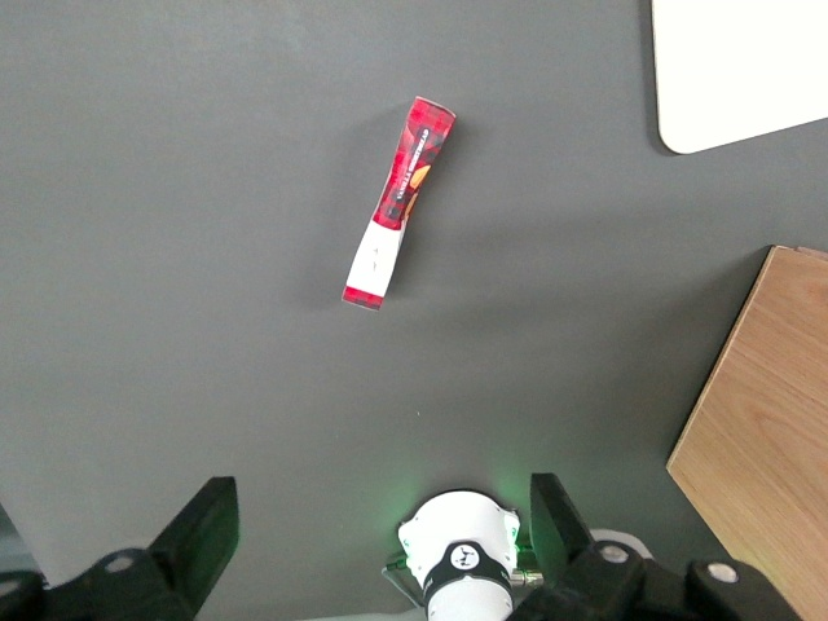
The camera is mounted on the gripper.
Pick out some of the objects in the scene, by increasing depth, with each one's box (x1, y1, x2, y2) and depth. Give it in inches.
- red and white packet: [343, 97, 455, 310]; 18.1 in
- white board: [652, 0, 828, 154]; 21.1 in

